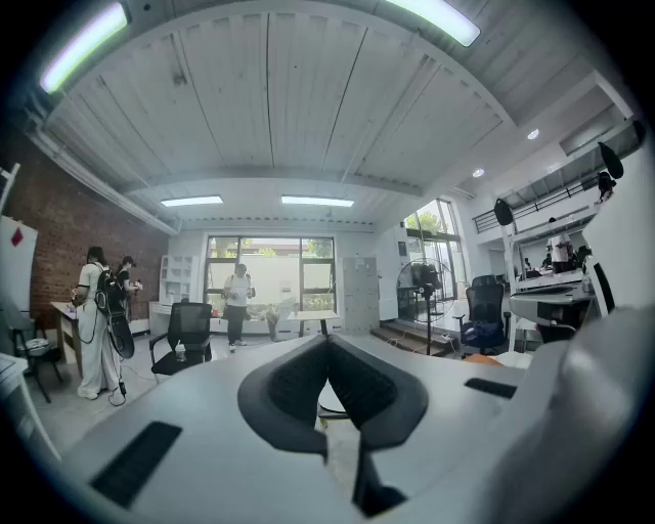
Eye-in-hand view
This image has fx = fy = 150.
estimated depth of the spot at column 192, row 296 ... 156 inches
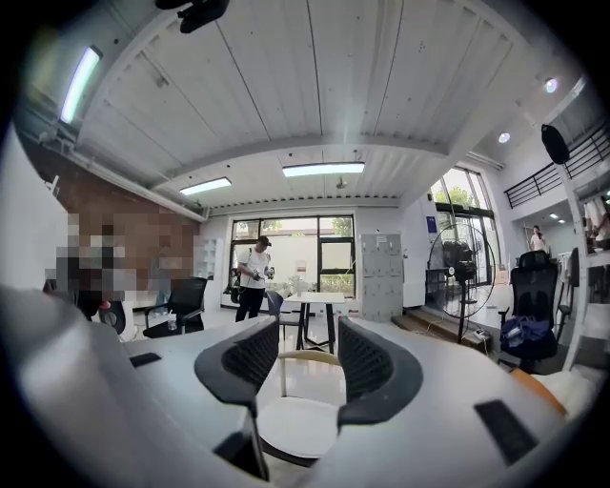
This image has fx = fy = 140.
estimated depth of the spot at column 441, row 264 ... 171 inches
